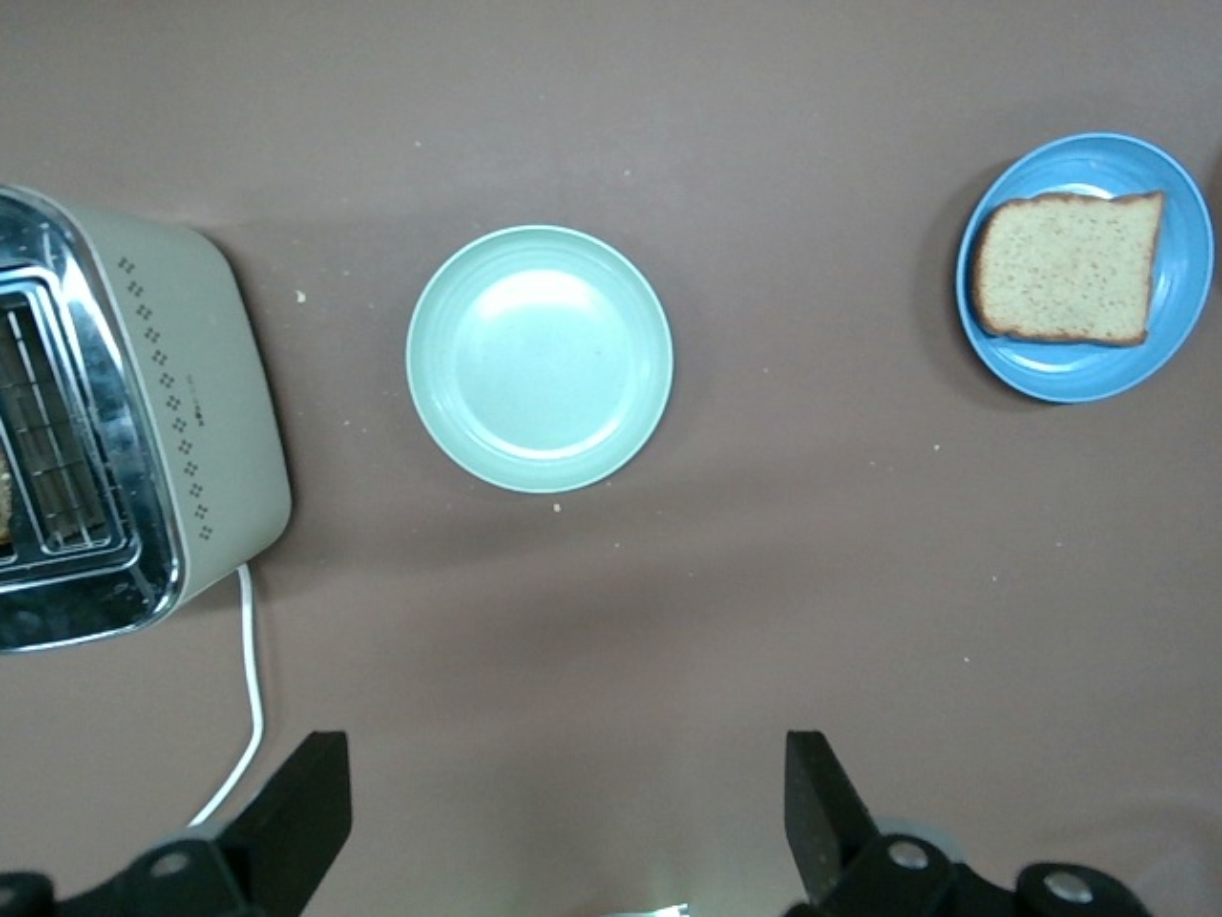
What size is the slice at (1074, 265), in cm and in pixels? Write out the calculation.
Actual size: about 13.7 cm
Edges: (975, 260), (1152, 269)
Apparent size = sqrt((1152 - 975)^2 + (269 - 260)^2) = 177 px
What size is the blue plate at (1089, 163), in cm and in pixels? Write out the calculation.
Actual size: about 19.8 cm
Edges: (987, 365), (1183, 169)
Apparent size = sqrt((1183 - 987)^2 + (365 - 169)^2) = 277 px
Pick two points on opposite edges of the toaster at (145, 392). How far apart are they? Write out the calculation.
Actual size: about 24.6 cm
Edges: (145, 220), (145, 625)
Apparent size = 625 - 220 = 405 px
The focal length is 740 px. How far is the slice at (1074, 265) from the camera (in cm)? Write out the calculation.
Depth = focal length * actual size / apparent size = 740 * 13.7 / 177 = 57.3 cm
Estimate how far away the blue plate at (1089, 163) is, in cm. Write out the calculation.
Depth = focal length * actual size / apparent size = 740 * 19.8 / 277 = 52.9 cm
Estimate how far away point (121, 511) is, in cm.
40.6
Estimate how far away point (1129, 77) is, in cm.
55.5
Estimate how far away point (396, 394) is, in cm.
57.7
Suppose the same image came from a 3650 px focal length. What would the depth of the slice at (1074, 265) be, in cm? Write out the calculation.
Depth = focal length * actual size / apparent size = 3650 * 13.7 / 177 = 282.5 cm
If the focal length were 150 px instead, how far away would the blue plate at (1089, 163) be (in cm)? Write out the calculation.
Depth = focal length * actual size / apparent size = 150 * 19.8 / 277 = 10.7 cm
